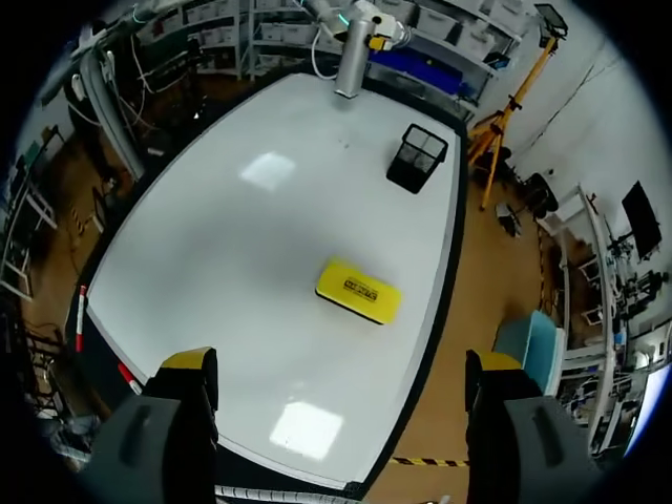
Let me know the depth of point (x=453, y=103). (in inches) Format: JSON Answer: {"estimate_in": 61.3}
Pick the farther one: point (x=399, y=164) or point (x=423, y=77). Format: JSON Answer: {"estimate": "point (x=423, y=77)"}
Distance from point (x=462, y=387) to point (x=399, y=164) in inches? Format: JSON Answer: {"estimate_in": 50.7}
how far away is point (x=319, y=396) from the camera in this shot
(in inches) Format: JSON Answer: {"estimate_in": 9.6}
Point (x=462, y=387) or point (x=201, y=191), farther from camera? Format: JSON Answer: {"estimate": "point (x=462, y=387)"}
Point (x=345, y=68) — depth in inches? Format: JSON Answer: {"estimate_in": 12.8}
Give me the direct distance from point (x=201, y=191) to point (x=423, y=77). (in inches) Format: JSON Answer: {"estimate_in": 70.9}
